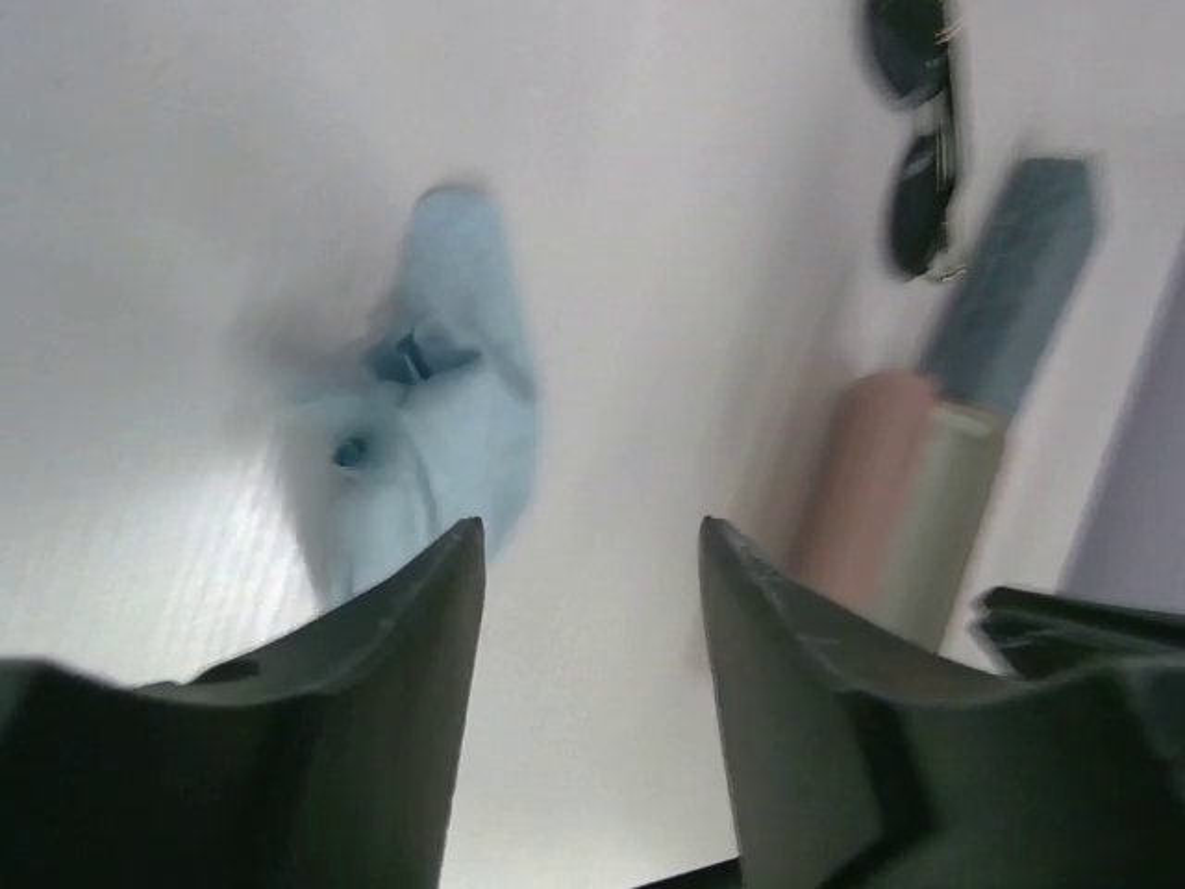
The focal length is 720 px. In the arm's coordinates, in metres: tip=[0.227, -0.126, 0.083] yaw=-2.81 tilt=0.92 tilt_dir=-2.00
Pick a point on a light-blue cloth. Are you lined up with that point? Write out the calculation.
Light-blue cloth: at (437, 434)
Spot straight below the gripper: (419, 463)
Error right in the picture ≈ 0.007 m
Error up in the picture ≈ 0.007 m
Picture right, in the arm's axes = (cos(yaw), sin(yaw)) = (cos(-2.81), sin(-2.81)) = (-0.946, -0.326)
Picture up, in the arm's axes = (-sin(yaw), cos(yaw)) = (0.326, -0.946)
Move = error right × picture right + error up × picture up = 0.007 × (-0.946, -0.326) + 0.007 × (0.326, -0.946) = (-0.004, -0.009) m
Goal = tip + move = (0.227, -0.126) + (-0.004, -0.009) = (0.223, -0.135) m
Length of the move = √((-0.004)² + (-0.009)²) = 0.010 m
Lined up (within 0.02 m)? 0.010 < 0.02, so yes
